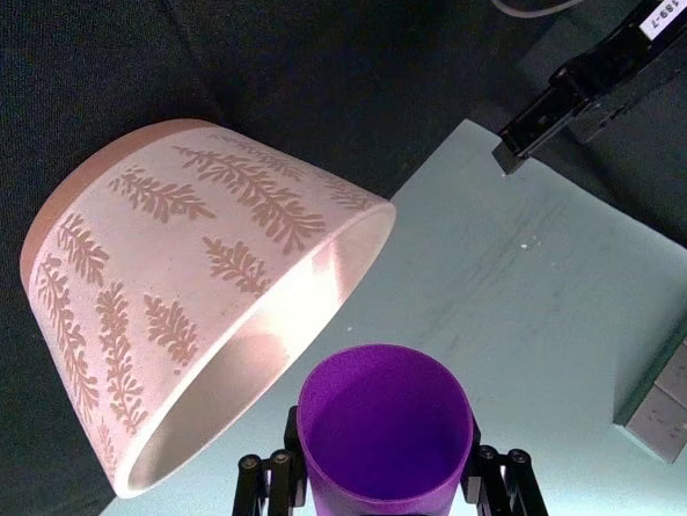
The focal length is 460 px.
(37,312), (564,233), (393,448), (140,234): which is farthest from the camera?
(564,233)

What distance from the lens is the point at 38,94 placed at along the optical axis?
113 millimetres

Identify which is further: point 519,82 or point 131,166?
point 519,82

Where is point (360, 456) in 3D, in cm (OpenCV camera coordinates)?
(0.6, 7.3, 16.7)

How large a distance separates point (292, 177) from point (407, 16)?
159mm

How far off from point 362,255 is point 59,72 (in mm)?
134

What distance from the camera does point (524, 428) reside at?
74.9 cm

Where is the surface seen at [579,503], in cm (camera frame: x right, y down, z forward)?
(37.7, 39.2, 72.1)

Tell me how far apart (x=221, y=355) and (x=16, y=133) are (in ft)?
0.431

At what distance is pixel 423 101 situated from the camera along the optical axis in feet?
1.238

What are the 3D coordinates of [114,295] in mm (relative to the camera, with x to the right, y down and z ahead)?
(-60, 10, 119)

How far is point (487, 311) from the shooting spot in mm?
793

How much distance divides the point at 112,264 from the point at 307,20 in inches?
4.74

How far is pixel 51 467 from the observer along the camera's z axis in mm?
296

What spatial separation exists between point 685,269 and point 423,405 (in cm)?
87.3

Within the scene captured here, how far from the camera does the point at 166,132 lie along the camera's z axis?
0.483 feet

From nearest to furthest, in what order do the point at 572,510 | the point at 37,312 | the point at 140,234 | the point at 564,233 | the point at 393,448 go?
the point at 140,234, the point at 37,312, the point at 393,448, the point at 572,510, the point at 564,233

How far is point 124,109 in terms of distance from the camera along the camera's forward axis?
0.454ft

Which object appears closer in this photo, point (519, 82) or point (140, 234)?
point (140, 234)

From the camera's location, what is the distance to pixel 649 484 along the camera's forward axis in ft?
2.389

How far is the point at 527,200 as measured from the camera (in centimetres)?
83.9

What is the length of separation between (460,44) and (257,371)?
0.939 feet

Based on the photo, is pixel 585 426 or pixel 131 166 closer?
pixel 131 166
